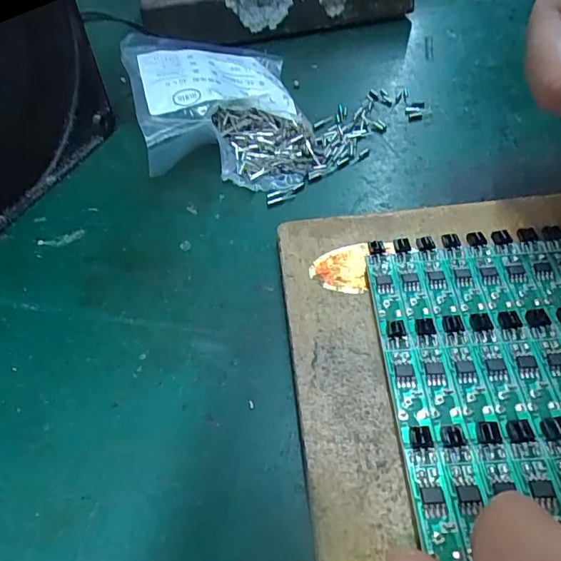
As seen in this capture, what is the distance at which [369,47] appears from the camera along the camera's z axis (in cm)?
27.9

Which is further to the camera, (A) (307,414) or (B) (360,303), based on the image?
(B) (360,303)

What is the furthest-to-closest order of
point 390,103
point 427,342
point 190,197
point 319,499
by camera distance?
point 390,103
point 190,197
point 427,342
point 319,499

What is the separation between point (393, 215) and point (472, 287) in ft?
0.142

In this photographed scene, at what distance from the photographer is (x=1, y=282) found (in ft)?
0.576

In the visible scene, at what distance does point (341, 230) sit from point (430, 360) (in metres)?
0.060

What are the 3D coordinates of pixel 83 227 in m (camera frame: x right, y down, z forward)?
(-0.077, -0.021, 0.192)

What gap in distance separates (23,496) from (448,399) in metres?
0.111

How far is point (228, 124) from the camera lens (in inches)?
8.52

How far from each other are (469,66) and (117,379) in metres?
0.232

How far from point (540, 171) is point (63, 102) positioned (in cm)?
20.2

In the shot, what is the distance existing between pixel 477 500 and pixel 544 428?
1.03 inches

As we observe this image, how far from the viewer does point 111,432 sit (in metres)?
0.136

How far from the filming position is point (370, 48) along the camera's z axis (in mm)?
279

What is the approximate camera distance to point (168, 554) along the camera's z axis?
116mm

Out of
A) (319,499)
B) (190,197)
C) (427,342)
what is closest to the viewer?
(319,499)

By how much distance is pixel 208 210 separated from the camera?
194 mm

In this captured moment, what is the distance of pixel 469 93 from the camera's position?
241 millimetres

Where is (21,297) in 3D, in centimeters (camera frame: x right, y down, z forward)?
(-8.9, 0.6, 17.0)

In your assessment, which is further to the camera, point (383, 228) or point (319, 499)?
point (383, 228)

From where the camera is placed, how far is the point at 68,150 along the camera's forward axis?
0.709 ft

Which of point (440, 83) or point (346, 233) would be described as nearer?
point (346, 233)

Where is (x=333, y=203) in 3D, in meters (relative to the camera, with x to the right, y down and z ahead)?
(0.021, -0.030, 0.194)
